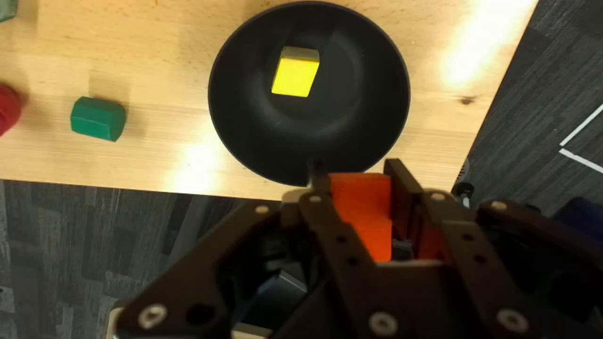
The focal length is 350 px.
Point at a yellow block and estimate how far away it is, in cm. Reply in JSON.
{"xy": [296, 77], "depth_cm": 30.1}
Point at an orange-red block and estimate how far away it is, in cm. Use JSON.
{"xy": [362, 207], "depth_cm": 14.7}
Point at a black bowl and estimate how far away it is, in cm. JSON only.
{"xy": [245, 136], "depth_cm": 33.9}
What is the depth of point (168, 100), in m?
0.36
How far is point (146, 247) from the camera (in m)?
1.82
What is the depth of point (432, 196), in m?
0.13
